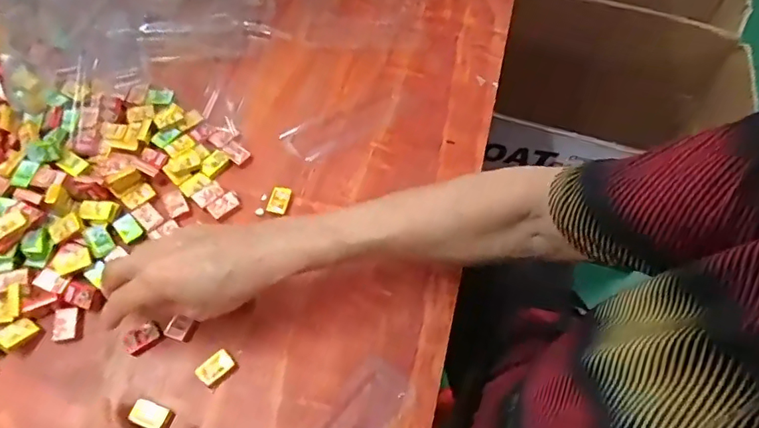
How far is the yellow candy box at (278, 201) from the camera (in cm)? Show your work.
Edges: (283, 187), (274, 214)
True span: about 2.6 cm
Span in the image = sqrt((283 - 274)^2 + (214 - 187)^2) = 28 px
Focal length: about 510 px
Depth = focal length * true span / span in the image = 510 * 2.6 / 28 = 47.4 cm
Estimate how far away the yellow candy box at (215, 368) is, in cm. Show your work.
Edges: (200, 381), (231, 354)
True span: about 3.0 cm
Span in the image = sqrt((231 - 200)^2 + (381 - 354)^2) = 41 px
Depth = focal length * true span / span in the image = 510 * 3.0 / 41 = 37.3 cm
